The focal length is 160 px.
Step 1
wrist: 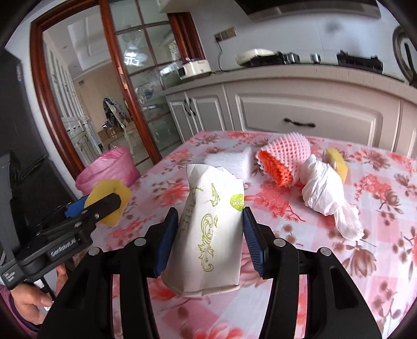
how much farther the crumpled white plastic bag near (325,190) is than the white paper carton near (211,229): 8 centimeters
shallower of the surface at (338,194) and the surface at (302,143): the surface at (338,194)
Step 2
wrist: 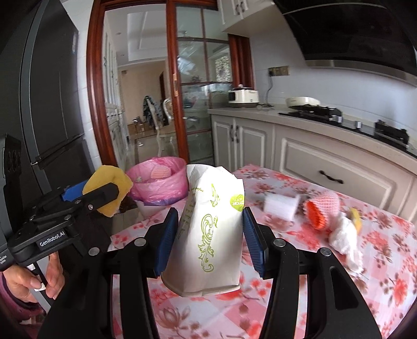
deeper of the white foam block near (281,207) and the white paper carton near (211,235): the white foam block
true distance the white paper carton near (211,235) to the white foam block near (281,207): 32 centimeters
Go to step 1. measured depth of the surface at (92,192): 18 centimeters
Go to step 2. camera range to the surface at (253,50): 131 centimeters
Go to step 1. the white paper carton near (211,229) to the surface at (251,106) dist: 65 centimeters
